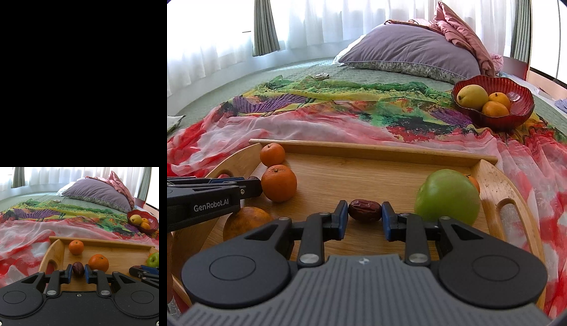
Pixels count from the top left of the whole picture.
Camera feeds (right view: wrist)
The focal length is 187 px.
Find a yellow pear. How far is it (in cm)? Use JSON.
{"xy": [472, 97], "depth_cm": 34.1}
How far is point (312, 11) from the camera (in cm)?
114.2
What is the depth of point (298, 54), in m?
1.412
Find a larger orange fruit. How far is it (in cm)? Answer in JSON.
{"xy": [244, 222], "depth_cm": 11.2}
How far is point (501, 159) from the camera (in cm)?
21.1
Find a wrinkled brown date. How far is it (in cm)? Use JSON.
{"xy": [364, 210], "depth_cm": 14.2}
